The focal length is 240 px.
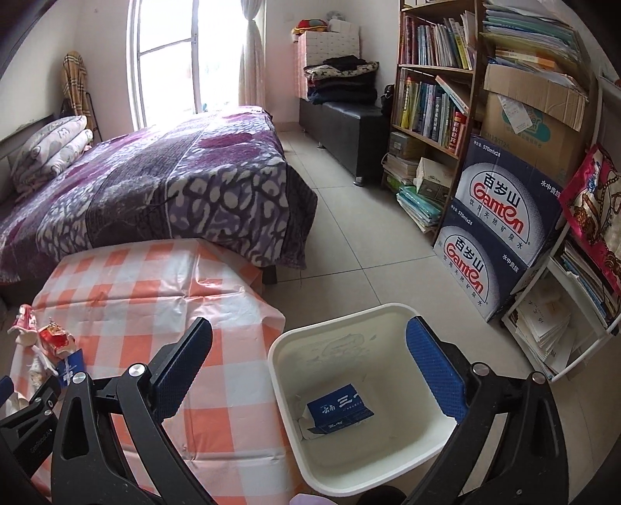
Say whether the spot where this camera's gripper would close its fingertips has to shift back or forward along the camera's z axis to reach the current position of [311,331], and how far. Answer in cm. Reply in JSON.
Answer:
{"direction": "forward", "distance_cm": 17.8}

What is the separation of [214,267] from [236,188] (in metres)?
0.178

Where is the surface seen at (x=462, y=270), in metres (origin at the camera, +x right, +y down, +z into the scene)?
(0.512, 0.058, 0.691)

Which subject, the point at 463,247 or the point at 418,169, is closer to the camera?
the point at 463,247

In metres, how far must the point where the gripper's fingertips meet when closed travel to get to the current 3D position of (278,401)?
0.168

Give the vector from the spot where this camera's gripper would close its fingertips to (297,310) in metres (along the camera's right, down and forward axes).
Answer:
(-0.037, 0.120, 0.513)

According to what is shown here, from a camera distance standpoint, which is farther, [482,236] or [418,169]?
[418,169]

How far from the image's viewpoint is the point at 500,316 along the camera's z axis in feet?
1.943

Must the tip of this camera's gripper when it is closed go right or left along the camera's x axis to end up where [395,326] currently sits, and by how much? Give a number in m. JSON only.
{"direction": "right", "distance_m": 0.133}

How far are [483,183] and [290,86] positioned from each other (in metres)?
2.150

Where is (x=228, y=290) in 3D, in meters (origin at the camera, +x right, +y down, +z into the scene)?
(-0.131, 0.059, 0.362)

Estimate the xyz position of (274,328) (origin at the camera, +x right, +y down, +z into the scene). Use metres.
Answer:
(-0.051, 0.107, 0.327)

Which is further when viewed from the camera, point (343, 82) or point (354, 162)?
point (343, 82)

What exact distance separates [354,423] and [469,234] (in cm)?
63.3

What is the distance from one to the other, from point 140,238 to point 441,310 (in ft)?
2.776

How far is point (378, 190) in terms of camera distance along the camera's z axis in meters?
1.206

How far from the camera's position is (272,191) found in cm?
49.9

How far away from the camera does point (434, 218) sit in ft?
2.619

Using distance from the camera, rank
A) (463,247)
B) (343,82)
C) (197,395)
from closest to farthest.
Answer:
(197,395), (463,247), (343,82)

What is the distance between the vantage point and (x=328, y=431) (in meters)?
0.381

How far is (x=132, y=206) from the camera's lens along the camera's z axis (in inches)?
17.06

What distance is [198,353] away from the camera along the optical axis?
0.305 feet

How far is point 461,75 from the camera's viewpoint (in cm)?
51.9

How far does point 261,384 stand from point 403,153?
3.448ft

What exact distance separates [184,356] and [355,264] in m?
0.736

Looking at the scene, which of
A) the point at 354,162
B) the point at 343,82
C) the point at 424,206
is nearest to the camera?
the point at 424,206

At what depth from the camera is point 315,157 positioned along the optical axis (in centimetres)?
159.2
